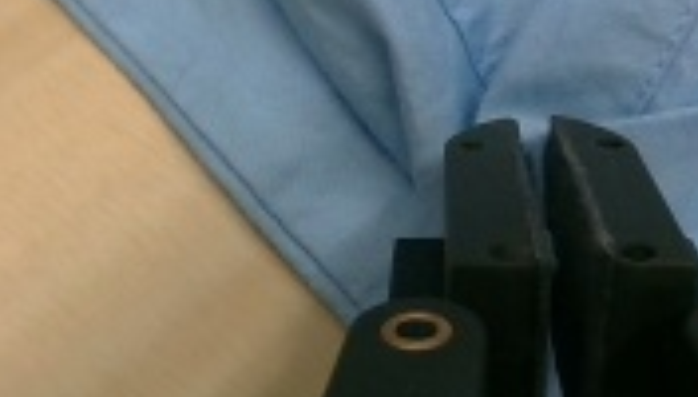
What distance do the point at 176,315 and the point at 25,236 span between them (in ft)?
0.079

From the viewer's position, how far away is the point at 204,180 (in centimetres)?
11.8

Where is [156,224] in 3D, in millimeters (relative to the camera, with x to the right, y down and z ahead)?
(-27, 3, 129)

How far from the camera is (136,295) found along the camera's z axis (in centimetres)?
12.4

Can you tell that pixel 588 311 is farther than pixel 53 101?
No

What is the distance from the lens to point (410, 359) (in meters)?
0.069

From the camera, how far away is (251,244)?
0.117 m

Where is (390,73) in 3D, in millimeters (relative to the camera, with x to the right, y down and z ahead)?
(6, -17, 118)

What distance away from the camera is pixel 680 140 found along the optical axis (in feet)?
0.384

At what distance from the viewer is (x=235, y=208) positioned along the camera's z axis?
0.122 meters

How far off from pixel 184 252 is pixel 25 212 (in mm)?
23

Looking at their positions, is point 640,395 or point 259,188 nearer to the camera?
point 640,395

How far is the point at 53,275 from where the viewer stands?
12.5cm

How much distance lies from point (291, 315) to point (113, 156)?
3.6 cm

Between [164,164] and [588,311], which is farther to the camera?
[164,164]

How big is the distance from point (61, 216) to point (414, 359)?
7.6cm

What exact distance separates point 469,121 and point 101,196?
5.4 cm

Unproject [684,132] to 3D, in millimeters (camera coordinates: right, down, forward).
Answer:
(48, -9, 117)

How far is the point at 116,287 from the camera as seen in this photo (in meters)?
0.124

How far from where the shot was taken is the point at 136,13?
0.128m
